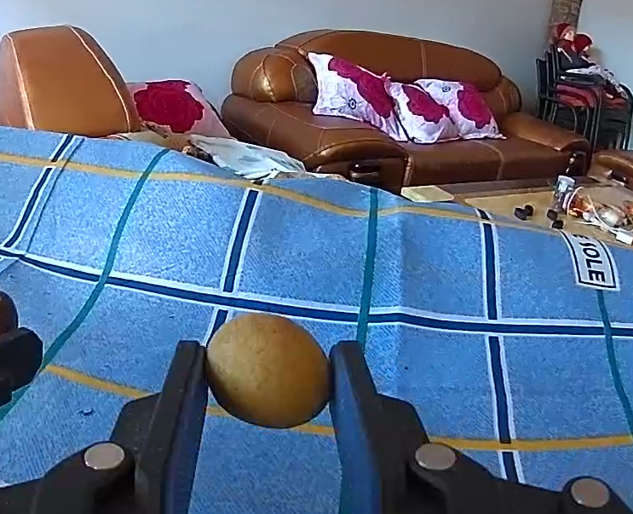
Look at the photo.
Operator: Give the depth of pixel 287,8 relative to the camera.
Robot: Approximately 8.6 feet.
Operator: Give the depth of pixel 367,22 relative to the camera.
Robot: Approximately 9.6 feet.
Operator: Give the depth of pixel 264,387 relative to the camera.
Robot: Approximately 0.4 feet.
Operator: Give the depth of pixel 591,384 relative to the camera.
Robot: Approximately 0.9 feet.
